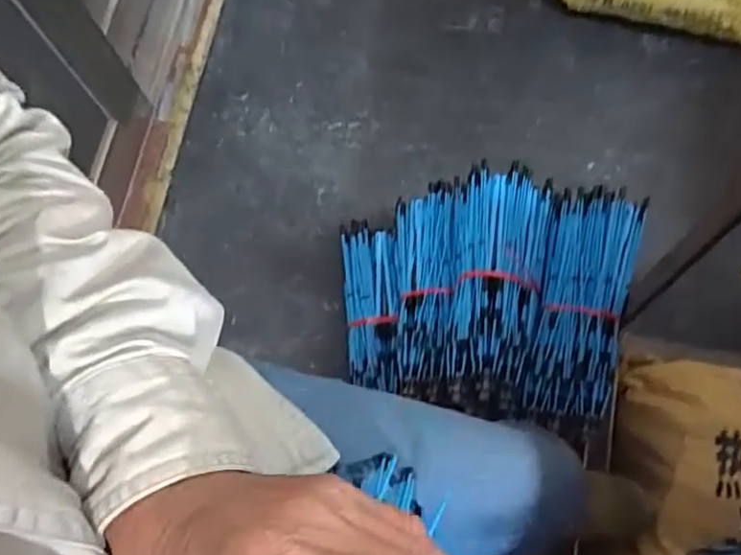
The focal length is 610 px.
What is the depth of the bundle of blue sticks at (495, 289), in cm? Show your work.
Edge pixels: (514, 166), (503, 416)
Real span ≈ 33.3 cm
Apparent span = √((514 - 503)² + (416 - 166)²) = 250 px
Distance = focal length · real span / apparent span = 610 · 33.3 / 250 = 81.3 cm
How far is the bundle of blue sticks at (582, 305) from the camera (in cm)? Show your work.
Edge pixels: (603, 187), (559, 420)
Real span ≈ 30.1 cm
Apparent span = √((603 - 559)² + (420 - 187)²) = 237 px
Distance = focal length · real span / apparent span = 610 · 30.1 / 237 = 77.5 cm
